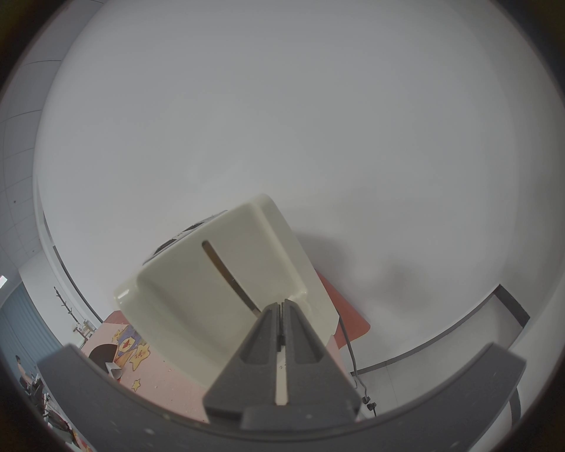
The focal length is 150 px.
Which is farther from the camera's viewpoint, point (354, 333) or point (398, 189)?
point (354, 333)

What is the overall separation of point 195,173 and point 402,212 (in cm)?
36.7

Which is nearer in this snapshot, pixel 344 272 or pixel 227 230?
pixel 227 230

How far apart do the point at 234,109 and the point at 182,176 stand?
0.144 meters

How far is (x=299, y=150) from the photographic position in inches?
8.22

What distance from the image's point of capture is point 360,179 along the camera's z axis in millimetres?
217

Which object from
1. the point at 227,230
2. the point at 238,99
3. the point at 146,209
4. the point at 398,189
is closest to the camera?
the point at 227,230

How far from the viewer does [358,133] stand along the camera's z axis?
192mm

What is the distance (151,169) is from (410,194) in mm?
485

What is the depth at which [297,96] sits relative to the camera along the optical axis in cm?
17.8

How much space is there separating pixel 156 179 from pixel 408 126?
18.12 inches

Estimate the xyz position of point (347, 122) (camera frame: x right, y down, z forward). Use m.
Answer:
(0.096, -0.152, 0.188)

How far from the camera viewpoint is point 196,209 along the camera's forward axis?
0.837 feet

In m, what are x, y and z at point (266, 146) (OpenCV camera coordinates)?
(-0.023, -0.116, 0.209)

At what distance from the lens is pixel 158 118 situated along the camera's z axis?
196mm

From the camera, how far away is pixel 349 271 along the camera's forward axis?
28.7cm

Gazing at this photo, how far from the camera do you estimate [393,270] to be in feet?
0.915

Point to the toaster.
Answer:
(217, 289)
